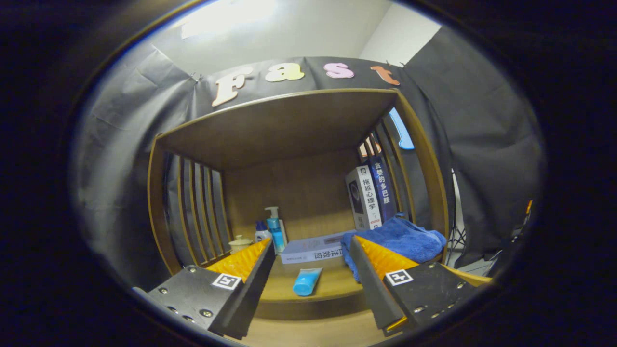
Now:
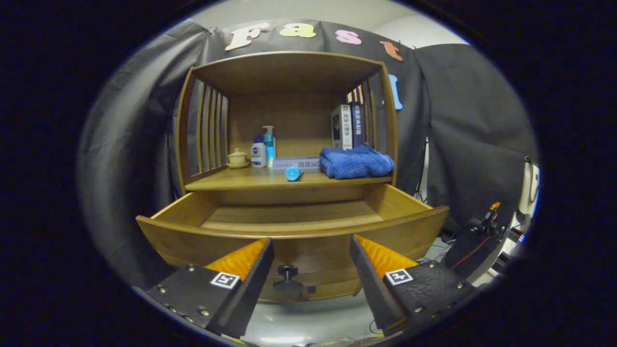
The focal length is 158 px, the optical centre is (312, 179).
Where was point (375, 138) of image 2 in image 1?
[413, 205]
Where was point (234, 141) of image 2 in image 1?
[235, 225]
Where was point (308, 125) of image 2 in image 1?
[320, 196]
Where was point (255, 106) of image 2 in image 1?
[252, 180]
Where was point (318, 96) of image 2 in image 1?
[324, 157]
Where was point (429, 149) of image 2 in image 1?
[456, 179]
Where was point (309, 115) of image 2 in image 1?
[319, 184]
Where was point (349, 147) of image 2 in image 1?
[378, 224]
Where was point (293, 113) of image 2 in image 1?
[298, 184]
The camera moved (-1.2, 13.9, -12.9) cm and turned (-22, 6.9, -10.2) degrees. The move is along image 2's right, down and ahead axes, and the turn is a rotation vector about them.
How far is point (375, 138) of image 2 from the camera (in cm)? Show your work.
In image 1: (413, 205)
Lens distortion: too large to triangulate
Depth by eye ~ 48.6 cm
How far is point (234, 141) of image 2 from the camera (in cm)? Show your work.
In image 1: (235, 225)
Lens distortion: too large to triangulate
Depth by eye ~ 68.0 cm
